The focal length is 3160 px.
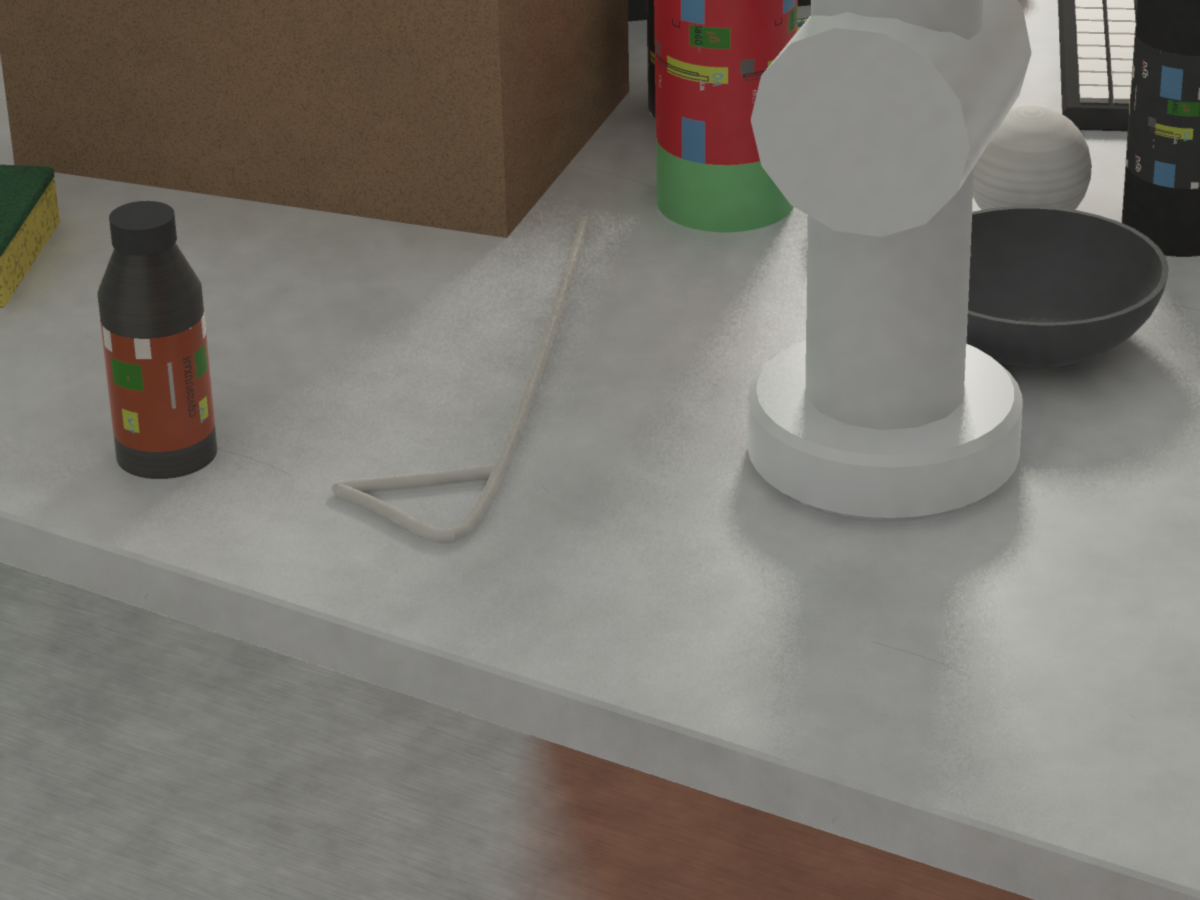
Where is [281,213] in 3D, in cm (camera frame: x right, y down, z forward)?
(-17.5, -13.0, 173.5)

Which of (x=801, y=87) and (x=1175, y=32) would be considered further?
(x=1175, y=32)

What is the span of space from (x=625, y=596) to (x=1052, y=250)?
36.0cm

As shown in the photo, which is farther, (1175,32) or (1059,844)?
(1175,32)

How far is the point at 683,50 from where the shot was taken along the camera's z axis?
5.442 ft

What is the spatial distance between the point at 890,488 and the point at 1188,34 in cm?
33.0

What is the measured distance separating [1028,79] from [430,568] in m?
0.618

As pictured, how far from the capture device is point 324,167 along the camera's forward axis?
172.2cm

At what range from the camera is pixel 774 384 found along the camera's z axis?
1.490 meters

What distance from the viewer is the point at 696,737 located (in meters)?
1.311

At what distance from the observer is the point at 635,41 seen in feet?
6.327

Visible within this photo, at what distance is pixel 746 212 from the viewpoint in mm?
1700

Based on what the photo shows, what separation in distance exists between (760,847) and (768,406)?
1.187 meters

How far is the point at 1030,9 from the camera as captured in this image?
1.959m

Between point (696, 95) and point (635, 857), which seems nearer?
point (696, 95)

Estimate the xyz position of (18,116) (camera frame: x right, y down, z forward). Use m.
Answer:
(-0.327, -0.187, 1.776)

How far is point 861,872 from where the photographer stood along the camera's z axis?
2.575 meters
